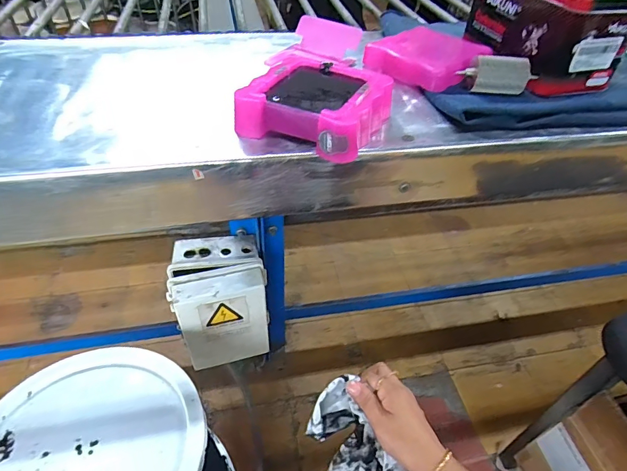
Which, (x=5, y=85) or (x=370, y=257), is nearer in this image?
(x=5, y=85)

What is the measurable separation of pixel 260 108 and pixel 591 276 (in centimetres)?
116.5

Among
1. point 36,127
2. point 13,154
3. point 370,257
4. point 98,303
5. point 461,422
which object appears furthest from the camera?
point 370,257

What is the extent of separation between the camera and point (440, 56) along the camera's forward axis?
1.416 feet

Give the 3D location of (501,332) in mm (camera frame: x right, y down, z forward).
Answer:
(489, 253, 1073)

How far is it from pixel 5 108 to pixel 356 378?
43.9 centimetres

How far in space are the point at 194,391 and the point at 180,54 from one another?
444 millimetres

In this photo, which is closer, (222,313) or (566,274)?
(222,313)

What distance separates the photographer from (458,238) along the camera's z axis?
4.498 ft

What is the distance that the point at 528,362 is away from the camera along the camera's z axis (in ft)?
3.325

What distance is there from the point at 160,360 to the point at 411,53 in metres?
0.543

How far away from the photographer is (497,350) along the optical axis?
105.4cm

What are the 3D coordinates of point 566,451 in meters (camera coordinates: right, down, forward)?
(0.394, 0.336, 0.644)

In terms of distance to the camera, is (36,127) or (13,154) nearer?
(13,154)

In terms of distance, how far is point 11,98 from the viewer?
0.382 meters

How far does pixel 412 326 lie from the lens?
3.633 feet

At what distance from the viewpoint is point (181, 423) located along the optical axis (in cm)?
56.2

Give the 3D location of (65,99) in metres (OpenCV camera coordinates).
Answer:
(-0.233, -0.127, 0.388)

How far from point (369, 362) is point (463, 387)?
0.230m

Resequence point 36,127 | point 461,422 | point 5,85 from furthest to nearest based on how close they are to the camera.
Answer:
point 461,422
point 5,85
point 36,127

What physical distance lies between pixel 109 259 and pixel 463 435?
3.519 ft

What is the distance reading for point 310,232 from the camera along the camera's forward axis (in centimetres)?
139.3

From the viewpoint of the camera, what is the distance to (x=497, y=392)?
38.18 inches
